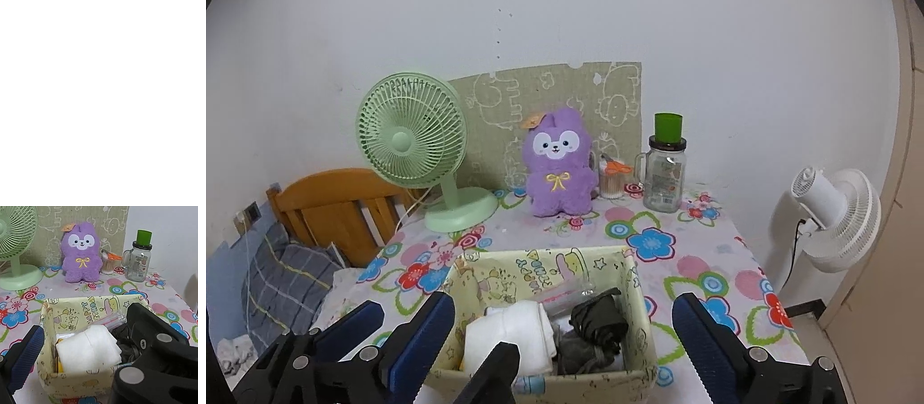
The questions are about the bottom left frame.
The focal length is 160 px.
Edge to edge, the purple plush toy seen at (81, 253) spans 13.4cm.
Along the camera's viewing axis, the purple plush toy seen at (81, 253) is 50.3cm out.
